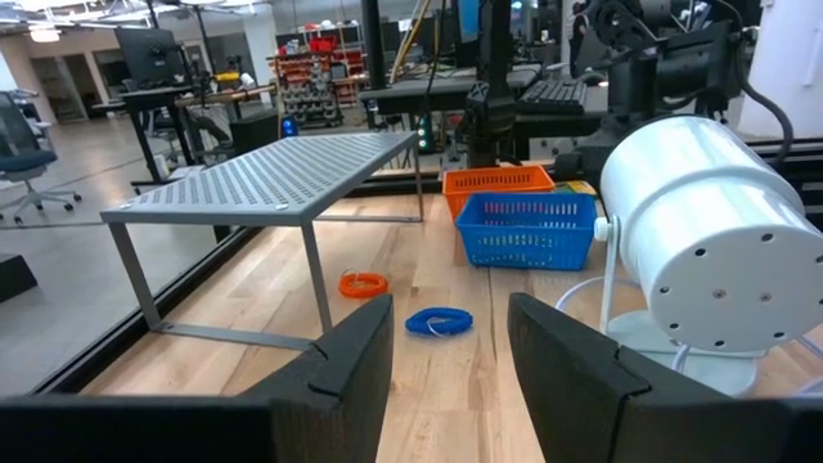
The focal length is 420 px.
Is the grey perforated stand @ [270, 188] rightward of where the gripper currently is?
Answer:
No.
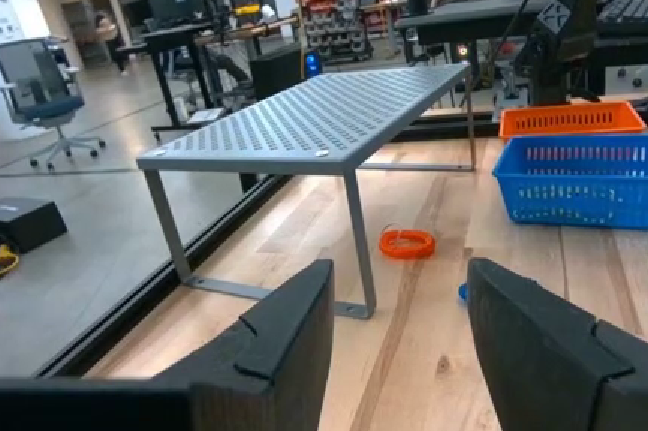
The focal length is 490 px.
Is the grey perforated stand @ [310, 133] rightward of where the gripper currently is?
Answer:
No.
